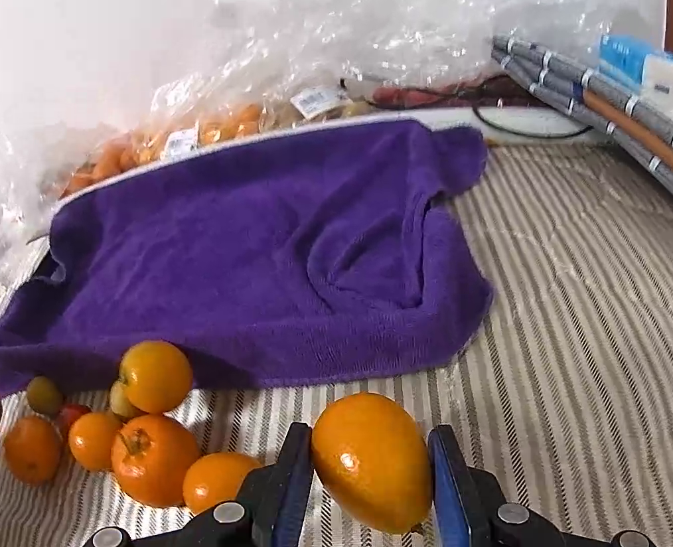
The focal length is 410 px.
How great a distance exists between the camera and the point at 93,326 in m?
0.26

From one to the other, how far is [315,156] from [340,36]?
0.17 meters

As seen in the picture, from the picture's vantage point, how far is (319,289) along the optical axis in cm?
22.5

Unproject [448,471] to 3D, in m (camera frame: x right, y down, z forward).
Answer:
(0.026, 0.045, 0.084)

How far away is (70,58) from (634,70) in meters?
0.66

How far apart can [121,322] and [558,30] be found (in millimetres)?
511

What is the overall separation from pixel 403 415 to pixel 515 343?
102 mm

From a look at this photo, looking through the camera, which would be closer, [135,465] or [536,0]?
[135,465]

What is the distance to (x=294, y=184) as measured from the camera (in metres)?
0.32

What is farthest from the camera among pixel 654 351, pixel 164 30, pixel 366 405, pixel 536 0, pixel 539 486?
pixel 164 30

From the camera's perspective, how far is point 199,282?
264 millimetres

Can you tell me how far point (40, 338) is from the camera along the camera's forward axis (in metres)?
0.27

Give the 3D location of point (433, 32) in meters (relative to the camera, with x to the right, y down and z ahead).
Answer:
(0.094, -0.261, 0.372)

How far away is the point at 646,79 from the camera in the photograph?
0.808 feet

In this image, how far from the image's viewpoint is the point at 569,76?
0.26m

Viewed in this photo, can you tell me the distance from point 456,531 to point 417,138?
261mm

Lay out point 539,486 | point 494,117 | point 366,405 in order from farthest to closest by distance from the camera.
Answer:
1. point 494,117
2. point 539,486
3. point 366,405

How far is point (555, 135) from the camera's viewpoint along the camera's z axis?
0.29m

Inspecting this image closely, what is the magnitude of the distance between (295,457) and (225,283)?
0.18m

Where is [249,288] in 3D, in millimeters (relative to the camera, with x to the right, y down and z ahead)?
(-53, 8, 246)

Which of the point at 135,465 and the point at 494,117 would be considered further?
the point at 494,117

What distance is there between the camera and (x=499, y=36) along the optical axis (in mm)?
313

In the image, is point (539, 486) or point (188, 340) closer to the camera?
point (539, 486)
